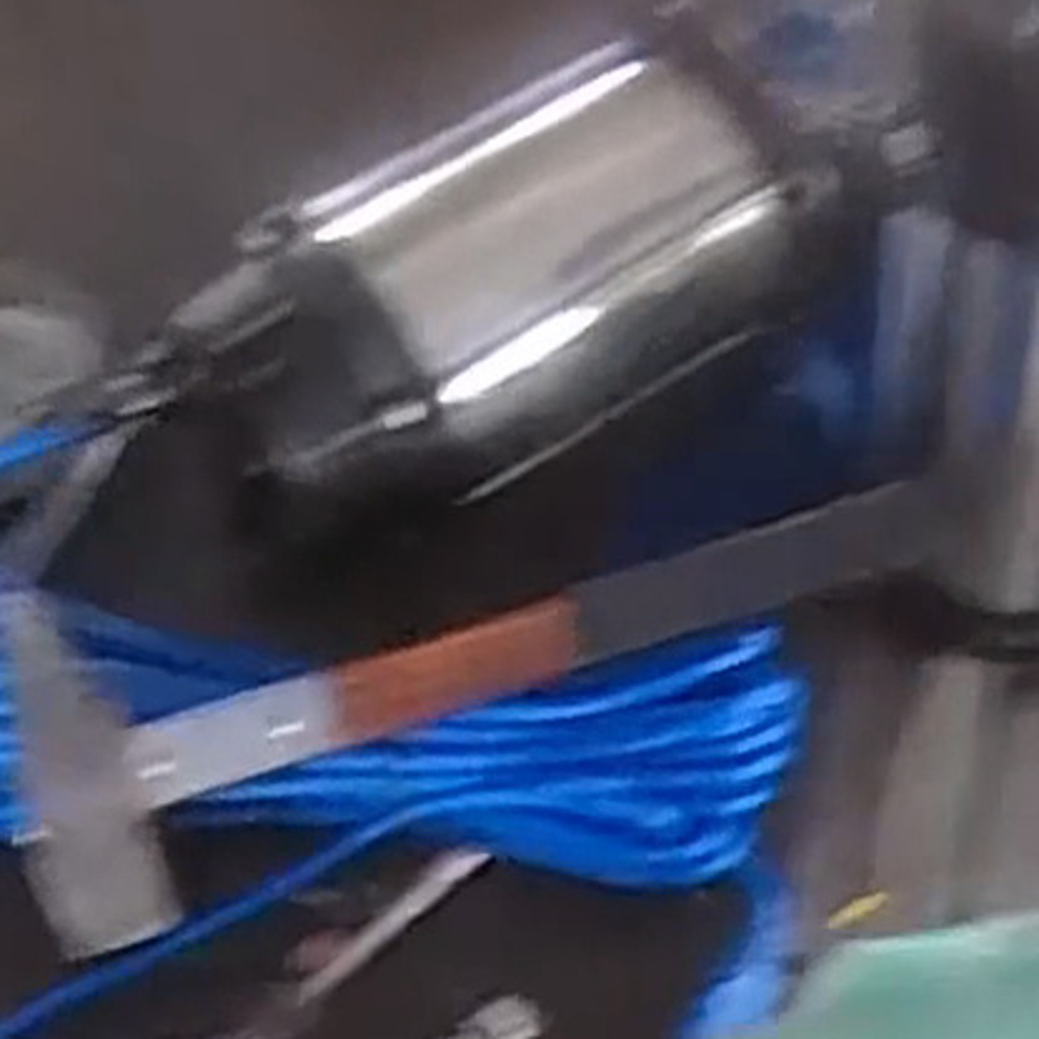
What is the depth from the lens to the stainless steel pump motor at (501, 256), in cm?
75.3
